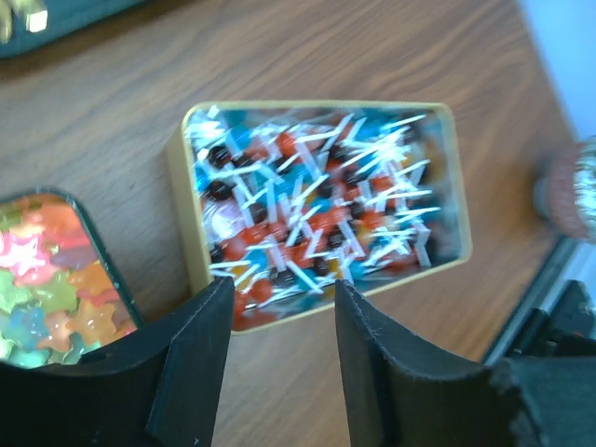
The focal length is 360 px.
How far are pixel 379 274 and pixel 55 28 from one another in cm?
23.6

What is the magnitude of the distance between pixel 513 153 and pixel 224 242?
0.34 metres

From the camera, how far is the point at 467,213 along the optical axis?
0.35 meters

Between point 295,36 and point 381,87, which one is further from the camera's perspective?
point 381,87

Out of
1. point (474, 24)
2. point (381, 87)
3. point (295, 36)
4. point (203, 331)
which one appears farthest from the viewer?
point (474, 24)

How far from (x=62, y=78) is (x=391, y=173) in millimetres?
210

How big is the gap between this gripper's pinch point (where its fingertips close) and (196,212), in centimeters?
5.8

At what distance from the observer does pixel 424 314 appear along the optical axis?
0.31 meters

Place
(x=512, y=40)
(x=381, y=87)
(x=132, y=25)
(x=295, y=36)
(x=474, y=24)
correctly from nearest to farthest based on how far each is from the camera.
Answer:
1. (x=132, y=25)
2. (x=295, y=36)
3. (x=381, y=87)
4. (x=474, y=24)
5. (x=512, y=40)

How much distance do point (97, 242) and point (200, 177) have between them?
6.4cm

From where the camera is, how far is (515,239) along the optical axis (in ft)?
1.25

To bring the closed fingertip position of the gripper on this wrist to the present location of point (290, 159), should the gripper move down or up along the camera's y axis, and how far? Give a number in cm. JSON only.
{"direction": "up", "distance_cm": 6.8}

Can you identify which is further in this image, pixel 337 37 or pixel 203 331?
pixel 337 37

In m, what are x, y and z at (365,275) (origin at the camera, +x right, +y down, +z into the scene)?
(0.044, 0.035, 0.259)

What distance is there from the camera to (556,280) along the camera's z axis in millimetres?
420

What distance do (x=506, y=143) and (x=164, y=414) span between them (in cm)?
41.4

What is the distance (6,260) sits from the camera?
6.53 inches

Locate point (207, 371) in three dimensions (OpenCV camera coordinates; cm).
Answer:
(-2.8, 4.2, 10.4)

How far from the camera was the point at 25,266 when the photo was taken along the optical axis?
16.8cm

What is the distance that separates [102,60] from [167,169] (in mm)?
67

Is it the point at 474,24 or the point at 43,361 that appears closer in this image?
the point at 43,361

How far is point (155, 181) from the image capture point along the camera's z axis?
210mm

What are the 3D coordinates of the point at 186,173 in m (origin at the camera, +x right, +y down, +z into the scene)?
(-0.057, -0.026, 0.176)

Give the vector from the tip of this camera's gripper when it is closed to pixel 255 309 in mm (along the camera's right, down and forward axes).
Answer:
(-22, 27, 75)

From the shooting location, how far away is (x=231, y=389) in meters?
0.23

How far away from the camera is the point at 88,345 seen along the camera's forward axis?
17.9cm

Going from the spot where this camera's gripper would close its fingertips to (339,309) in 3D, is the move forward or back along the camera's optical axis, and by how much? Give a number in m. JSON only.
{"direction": "back", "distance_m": 0.021}
